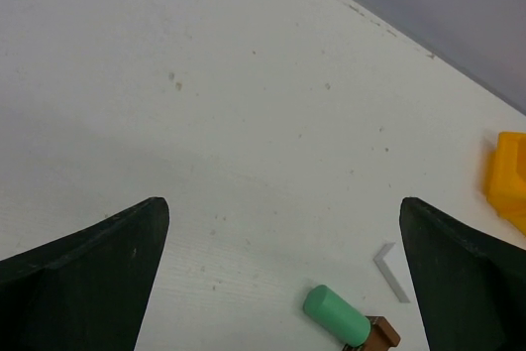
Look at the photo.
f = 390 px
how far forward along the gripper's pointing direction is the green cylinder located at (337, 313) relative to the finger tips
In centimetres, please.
4
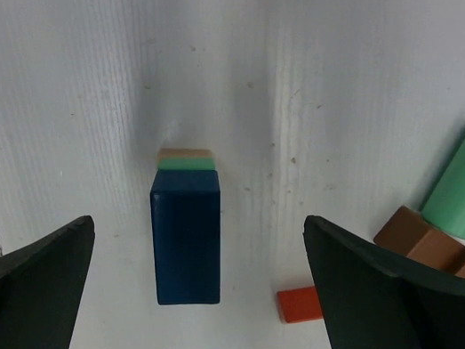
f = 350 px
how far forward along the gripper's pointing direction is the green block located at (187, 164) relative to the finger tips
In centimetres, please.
4
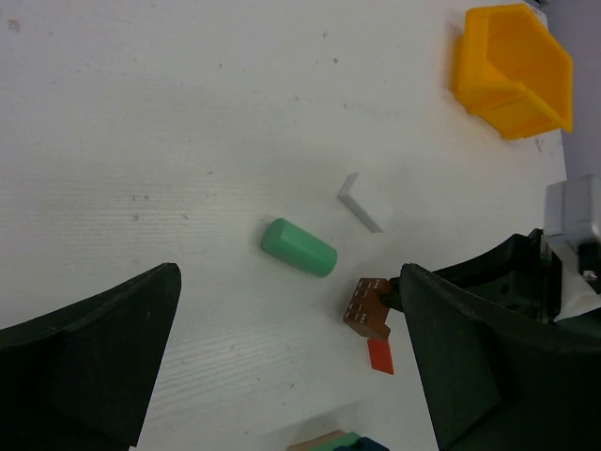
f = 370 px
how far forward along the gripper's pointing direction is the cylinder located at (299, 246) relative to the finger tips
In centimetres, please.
10
